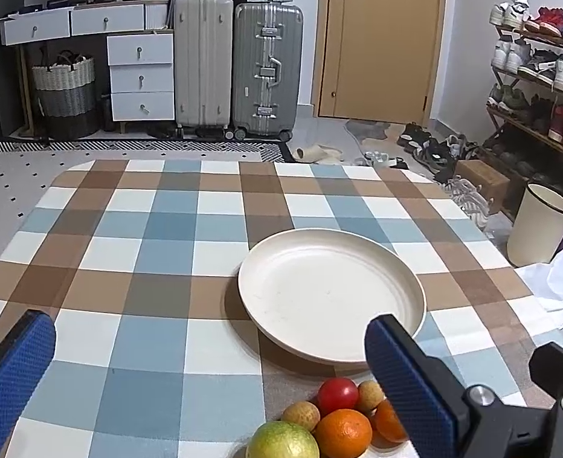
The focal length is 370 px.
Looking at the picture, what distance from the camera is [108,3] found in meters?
1.46

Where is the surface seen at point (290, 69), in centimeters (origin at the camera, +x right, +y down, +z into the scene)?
(7.1, -81.3, 179.7)

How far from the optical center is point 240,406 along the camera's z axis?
0.27 m

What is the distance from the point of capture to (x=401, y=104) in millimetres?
2542

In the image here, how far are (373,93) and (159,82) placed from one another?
149.0 centimetres

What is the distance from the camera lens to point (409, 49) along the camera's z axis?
2305mm

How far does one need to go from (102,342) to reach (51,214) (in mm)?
254

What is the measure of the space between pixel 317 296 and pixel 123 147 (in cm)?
166.7

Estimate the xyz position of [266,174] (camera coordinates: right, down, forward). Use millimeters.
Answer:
(-26, -93, 633)

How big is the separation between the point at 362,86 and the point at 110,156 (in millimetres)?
1726

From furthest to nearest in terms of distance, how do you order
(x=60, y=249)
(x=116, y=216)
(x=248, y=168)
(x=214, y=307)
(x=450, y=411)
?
(x=248, y=168) → (x=116, y=216) → (x=60, y=249) → (x=214, y=307) → (x=450, y=411)

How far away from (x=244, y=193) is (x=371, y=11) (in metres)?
2.19

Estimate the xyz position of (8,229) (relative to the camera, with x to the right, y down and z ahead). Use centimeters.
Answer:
(-96.3, 1.7, 106.4)

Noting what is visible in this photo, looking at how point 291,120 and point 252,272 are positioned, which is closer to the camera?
point 252,272

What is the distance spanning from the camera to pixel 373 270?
435 millimetres

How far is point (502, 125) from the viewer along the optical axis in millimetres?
1729

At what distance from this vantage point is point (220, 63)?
1.73 m

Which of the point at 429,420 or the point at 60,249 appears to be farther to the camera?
the point at 60,249

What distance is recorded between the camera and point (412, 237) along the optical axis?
0.52 metres

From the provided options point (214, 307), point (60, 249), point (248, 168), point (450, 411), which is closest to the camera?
point (450, 411)

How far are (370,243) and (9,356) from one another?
16.27 inches

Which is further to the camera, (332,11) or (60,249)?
(332,11)

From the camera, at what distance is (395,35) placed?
7.343 feet
